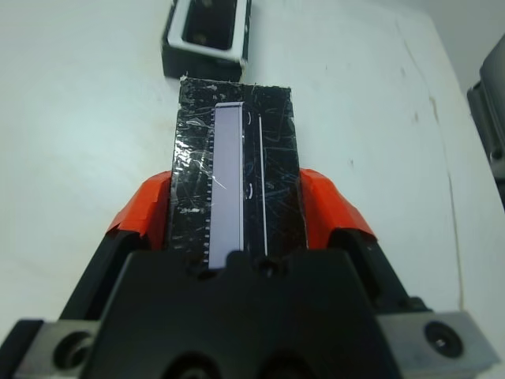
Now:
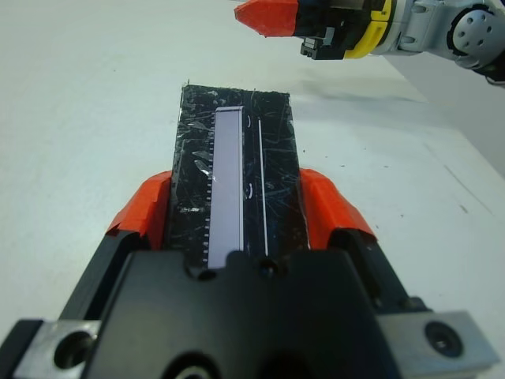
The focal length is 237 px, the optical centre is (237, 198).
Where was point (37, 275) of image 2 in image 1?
[53, 57]
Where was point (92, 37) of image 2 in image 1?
out of view
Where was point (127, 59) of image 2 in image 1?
out of view
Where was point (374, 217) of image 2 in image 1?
[329, 62]
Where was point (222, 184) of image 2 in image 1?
moved
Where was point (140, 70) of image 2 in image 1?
out of view
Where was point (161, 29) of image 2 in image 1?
out of view
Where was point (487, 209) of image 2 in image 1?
[425, 75]
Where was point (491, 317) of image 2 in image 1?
[390, 134]
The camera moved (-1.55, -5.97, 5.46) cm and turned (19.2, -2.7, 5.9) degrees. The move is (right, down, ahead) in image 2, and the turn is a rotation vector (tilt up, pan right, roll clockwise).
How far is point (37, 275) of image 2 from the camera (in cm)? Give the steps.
In image 1: (53, 57)
Lens distortion: small
Corrected for the turn = (53, 57) rotated by (-19.2, 2.7, -5.9) degrees = (81, 168)
Disparity in y = 168 − 275 = -107 px
Pixels from centre = 168 − 198 = -30 px
Depth = (focal length × move down − pixels from centre × move ahead) ÷ disparity = (237 × (-5.97) − (-30) × 5.46) ÷ (-107) = (-1414.89 − (-163.8)) ÷ (-107) = -1251.09 ÷ (-107) = 11.7 cm
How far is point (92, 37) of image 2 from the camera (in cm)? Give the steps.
In image 1: out of view, so can't triangulate
Depth by eye ≈ 34.8 cm
